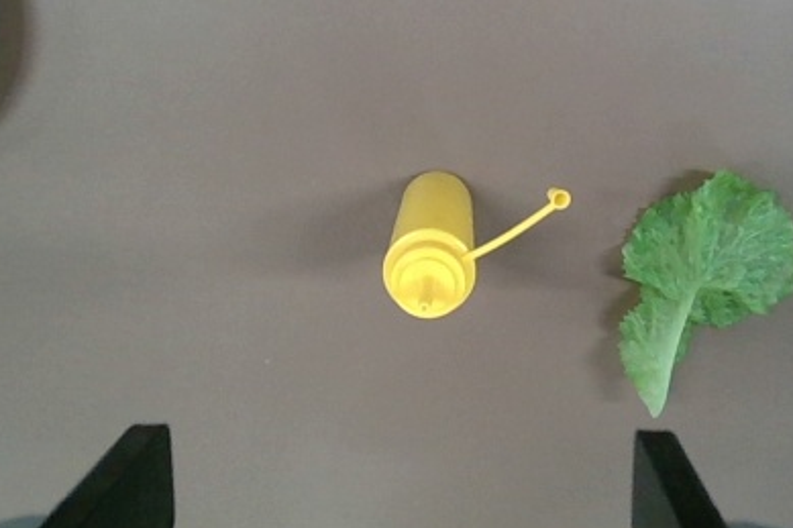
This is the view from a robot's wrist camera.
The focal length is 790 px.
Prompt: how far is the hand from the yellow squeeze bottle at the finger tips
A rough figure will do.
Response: 23 cm.

